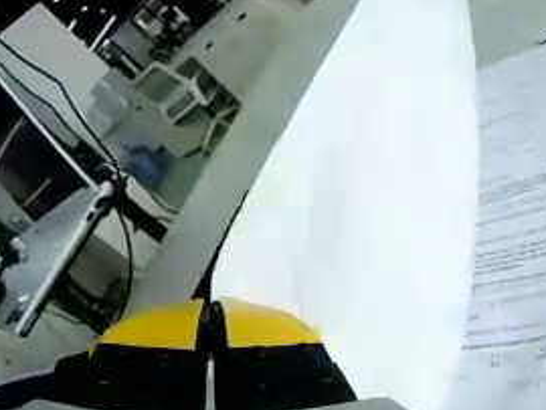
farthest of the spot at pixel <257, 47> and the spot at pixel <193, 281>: spot at pixel <257, 47>
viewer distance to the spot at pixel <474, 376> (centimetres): 18.2
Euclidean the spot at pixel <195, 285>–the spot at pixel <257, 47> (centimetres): 235.4
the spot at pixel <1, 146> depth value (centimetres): 62.2
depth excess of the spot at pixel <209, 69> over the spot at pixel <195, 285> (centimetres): 239.3
